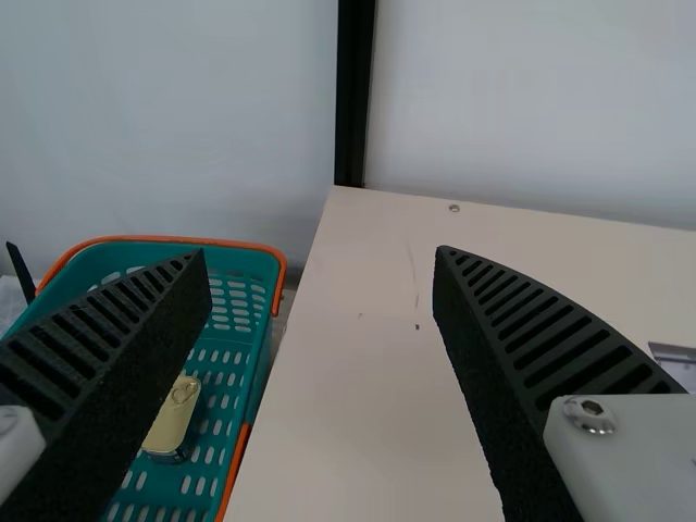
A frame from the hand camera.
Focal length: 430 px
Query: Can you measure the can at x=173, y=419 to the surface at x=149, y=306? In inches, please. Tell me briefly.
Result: Measured in 3D, the distance from the can at x=173, y=419 to the surface at x=149, y=306 is 19.5 in.
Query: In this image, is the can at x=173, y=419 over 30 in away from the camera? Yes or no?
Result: No
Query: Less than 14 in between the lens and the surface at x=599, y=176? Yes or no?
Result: No
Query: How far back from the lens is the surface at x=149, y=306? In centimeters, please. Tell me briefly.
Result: Along the camera's viewing axis, the surface at x=149, y=306 is 10.2 cm out.
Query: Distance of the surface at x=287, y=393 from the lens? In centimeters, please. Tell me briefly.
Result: In this image, the depth of the surface at x=287, y=393 is roughly 36.3 cm.
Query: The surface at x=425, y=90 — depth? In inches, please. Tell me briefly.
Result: The surface at x=425, y=90 appears at a camera distance of 20.7 in.
